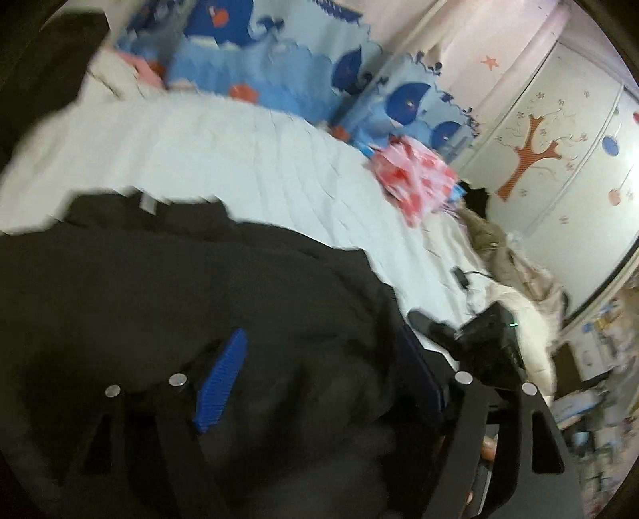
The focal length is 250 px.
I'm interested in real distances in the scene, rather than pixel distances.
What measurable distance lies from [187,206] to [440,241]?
76.2cm

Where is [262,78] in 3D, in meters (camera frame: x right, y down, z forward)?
(-0.190, -0.616, 0.606)

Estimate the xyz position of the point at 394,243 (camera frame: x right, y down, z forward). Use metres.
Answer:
(0.178, -0.057, 0.573)

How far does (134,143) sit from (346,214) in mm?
483

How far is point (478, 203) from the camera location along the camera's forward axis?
52.31 inches

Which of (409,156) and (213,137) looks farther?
(409,156)

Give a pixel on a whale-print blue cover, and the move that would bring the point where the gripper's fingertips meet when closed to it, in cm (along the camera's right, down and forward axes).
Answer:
[278, 60], offset (-13.6, -70.8, 44.6)

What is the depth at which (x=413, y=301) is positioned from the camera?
1.461 feet

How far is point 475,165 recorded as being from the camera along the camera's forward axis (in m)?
1.360

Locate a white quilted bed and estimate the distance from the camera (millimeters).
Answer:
(224, 148), 465 millimeters

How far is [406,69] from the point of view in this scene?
63.8 centimetres

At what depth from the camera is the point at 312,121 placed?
82.6cm

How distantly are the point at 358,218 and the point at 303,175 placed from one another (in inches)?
6.65

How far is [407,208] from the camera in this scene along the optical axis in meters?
0.729

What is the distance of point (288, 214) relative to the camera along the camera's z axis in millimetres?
435

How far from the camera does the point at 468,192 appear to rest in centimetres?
136.7

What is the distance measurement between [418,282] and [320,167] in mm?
387

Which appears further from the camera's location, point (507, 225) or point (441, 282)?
point (507, 225)

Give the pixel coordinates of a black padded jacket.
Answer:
[192,287]

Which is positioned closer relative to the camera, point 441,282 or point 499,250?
point 441,282
